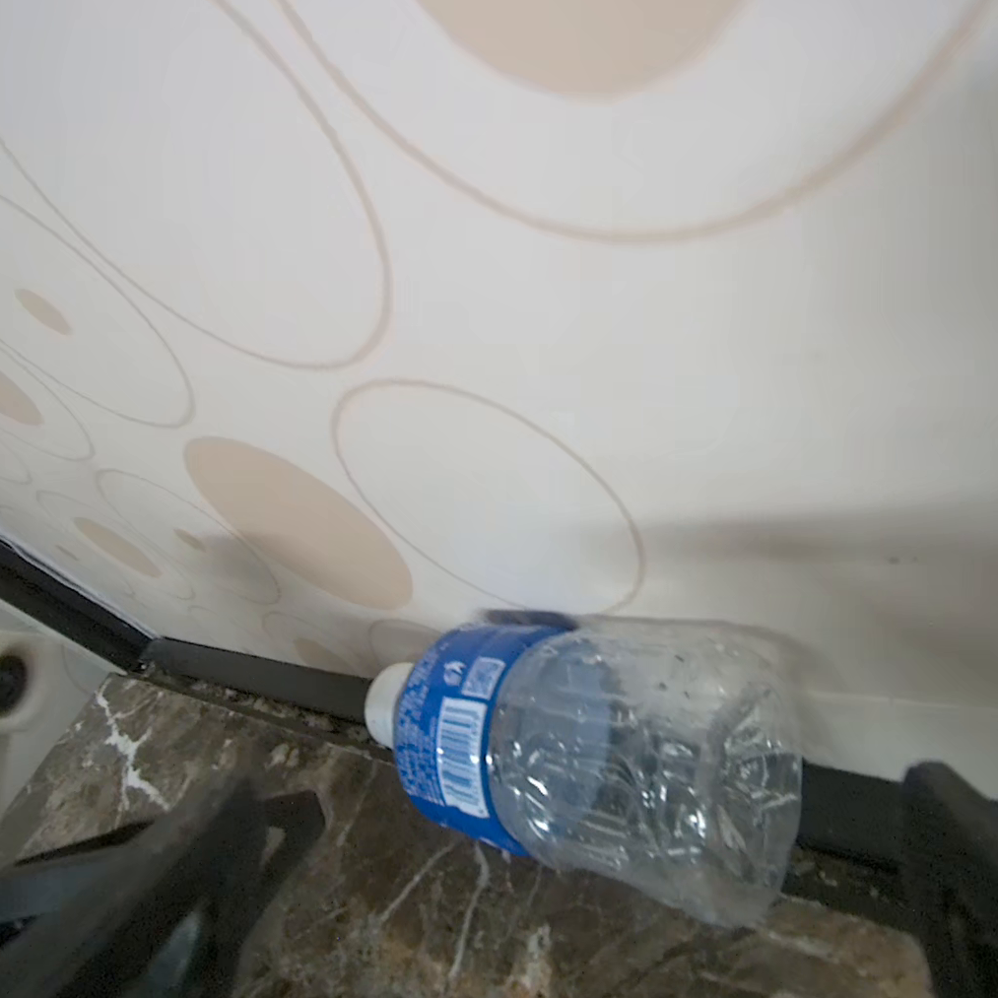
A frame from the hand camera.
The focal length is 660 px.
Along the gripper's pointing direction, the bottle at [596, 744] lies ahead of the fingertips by 2.3 inches.
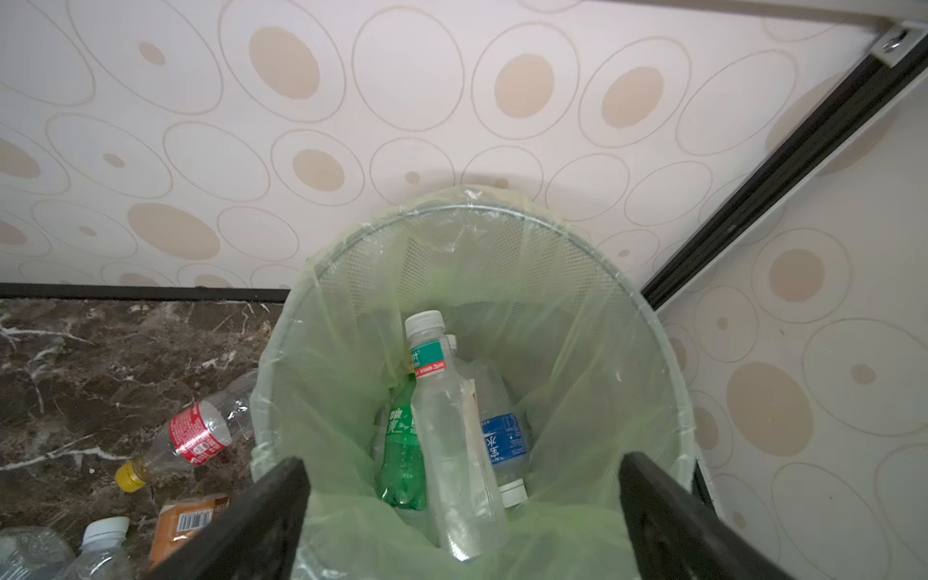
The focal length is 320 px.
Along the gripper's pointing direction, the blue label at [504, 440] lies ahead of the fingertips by 6.1 inches.
